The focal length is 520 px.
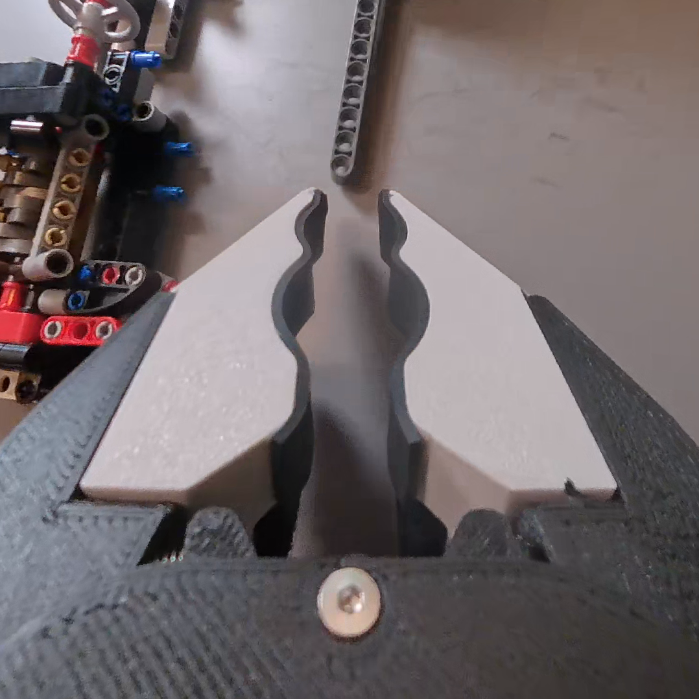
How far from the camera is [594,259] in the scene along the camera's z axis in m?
0.143

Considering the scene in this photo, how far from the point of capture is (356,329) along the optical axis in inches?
6.12

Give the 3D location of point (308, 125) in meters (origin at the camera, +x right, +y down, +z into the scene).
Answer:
(-0.014, -0.077, 0.165)

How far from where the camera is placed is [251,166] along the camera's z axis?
0.168 metres

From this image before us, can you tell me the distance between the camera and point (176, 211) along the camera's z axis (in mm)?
172

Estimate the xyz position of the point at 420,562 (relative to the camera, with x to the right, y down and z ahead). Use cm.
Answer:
(0.7, 2.0, 5.9)

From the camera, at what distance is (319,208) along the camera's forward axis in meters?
0.122

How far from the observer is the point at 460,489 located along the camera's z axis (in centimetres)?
7.3

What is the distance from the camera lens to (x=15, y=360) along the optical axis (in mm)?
138

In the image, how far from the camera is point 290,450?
0.075 meters

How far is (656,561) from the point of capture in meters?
0.063
